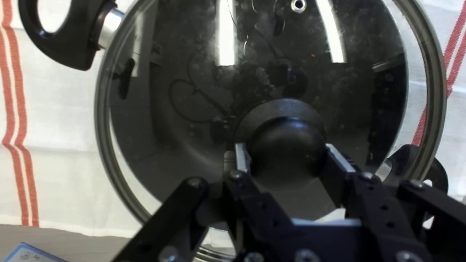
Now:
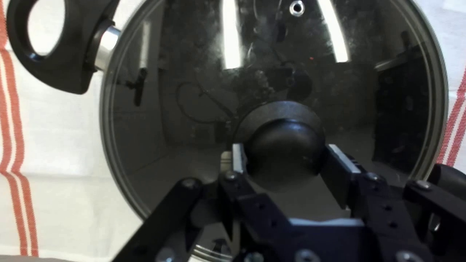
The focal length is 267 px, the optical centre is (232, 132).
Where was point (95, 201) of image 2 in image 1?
[94, 175]
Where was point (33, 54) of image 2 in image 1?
[42, 31]
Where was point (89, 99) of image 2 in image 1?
[89, 78]
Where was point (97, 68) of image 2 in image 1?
[100, 47]
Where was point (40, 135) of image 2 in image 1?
[42, 111]
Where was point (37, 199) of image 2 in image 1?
[38, 172]
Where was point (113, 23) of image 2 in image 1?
[115, 5]
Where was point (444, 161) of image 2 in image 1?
hidden
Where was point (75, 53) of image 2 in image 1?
[81, 32]
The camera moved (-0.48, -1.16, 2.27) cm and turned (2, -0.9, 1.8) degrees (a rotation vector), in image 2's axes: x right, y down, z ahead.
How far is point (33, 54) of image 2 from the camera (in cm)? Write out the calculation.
In image 1: (42, 31)
Lens distortion: small
Without the rotation = (42, 31) rotated by (-2, 0.9, -1.8) degrees = (48, 48)
Shift in x = 48 − 33 = 15 px
Pixels from centre = 48 − 232 = -184 px
Depth = (focal length × move right − pixels from centre × move ahead) / shift = (267 × (-0.48) − (-184) × 2.27) / 15 = (-128.16 − (-417.68)) / 15 = 289.52 / 15 = 19.3 cm
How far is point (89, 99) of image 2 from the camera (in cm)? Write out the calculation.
In image 1: (89, 78)
Lens distortion: small
Without the rotation = (89, 78) rotated by (-2, 0.9, -1.8) degrees = (94, 92)
Shift in y = 92 − 99 = -7 px, too small to triangulate
Depth ≈ 31.3 cm
